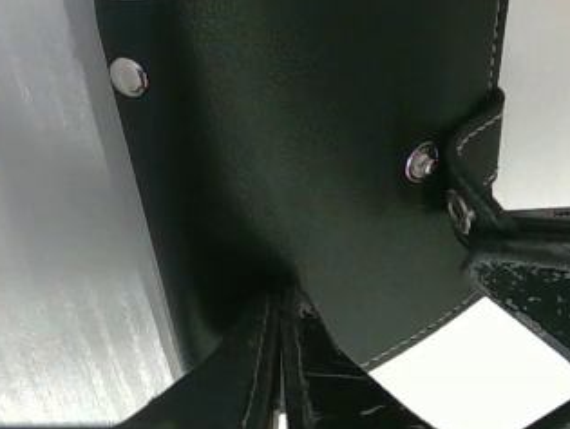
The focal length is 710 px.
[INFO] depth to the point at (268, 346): 0.109 metres
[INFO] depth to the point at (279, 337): 0.116 metres
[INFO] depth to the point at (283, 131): 0.124 metres
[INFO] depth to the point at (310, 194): 0.134 metres
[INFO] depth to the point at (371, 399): 0.087 metres
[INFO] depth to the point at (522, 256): 0.132 metres
